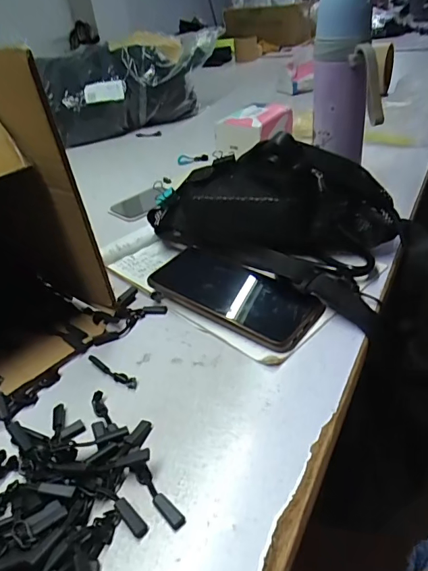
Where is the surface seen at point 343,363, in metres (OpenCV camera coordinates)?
(0.106, 0.064, 0.360)

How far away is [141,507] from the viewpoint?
0.280 metres

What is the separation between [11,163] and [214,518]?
0.977 feet

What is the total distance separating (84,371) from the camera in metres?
0.383

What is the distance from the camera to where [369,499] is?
650 mm

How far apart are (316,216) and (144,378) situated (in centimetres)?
24.2

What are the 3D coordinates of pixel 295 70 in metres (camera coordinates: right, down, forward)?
(0.196, -0.518, 1.061)

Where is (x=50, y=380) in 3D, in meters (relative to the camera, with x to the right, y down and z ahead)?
(-0.141, 0.082, 0.381)

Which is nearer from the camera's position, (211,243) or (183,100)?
(211,243)

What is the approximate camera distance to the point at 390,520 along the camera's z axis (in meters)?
0.650

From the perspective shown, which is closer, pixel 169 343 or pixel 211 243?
pixel 169 343

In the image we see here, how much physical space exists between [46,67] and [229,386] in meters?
0.872

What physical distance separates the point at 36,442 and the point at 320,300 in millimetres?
265

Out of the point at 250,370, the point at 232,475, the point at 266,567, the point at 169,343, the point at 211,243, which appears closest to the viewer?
the point at 266,567

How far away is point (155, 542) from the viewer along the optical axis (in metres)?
0.262

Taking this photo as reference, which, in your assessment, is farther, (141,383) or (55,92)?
(55,92)

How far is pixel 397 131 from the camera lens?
28.88 inches

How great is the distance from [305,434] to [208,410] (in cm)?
7.3

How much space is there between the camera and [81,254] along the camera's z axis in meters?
0.402

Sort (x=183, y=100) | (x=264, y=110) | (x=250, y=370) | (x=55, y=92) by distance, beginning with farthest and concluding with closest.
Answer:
(x=183, y=100) → (x=55, y=92) → (x=264, y=110) → (x=250, y=370)

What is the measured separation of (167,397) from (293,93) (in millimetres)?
1022

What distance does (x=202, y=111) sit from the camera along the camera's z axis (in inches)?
42.74

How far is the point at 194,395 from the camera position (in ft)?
1.145
